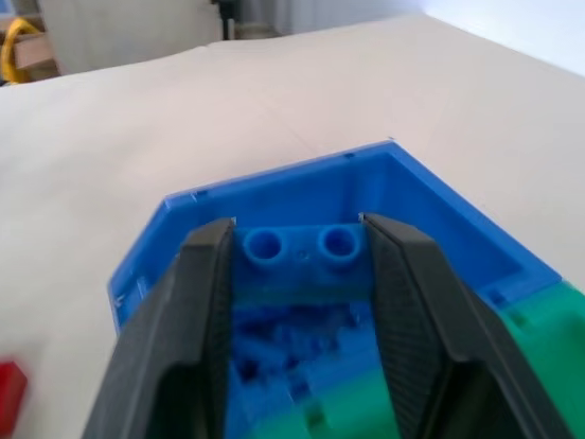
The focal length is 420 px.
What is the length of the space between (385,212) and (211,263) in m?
0.200

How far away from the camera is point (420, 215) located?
236 mm

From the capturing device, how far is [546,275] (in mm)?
177

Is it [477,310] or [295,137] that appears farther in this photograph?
[295,137]

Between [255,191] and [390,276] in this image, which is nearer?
[390,276]

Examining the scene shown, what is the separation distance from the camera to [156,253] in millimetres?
204

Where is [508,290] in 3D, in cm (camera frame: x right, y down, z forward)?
(8.6, 2.8, 17.0)

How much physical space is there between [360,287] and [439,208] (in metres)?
0.147

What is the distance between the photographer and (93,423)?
5.6cm

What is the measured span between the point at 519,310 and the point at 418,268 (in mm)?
117

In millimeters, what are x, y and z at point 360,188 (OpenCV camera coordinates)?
(40, -19, 252)

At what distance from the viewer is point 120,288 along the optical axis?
0.203m

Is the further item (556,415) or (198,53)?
(198,53)

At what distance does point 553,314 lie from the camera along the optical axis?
165 millimetres

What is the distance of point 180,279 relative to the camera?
0.226 ft

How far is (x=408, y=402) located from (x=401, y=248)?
0.026 metres

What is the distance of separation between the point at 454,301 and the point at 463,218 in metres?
0.153

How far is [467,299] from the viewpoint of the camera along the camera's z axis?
6.7 centimetres

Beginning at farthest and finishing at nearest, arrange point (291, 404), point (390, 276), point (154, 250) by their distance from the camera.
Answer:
1. point (154, 250)
2. point (291, 404)
3. point (390, 276)

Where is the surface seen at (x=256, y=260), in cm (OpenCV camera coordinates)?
(-0.8, 0.9, 9.1)

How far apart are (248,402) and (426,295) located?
86mm

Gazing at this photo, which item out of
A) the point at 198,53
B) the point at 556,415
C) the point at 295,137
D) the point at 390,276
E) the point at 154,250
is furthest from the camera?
the point at 198,53

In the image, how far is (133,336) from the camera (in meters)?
0.063
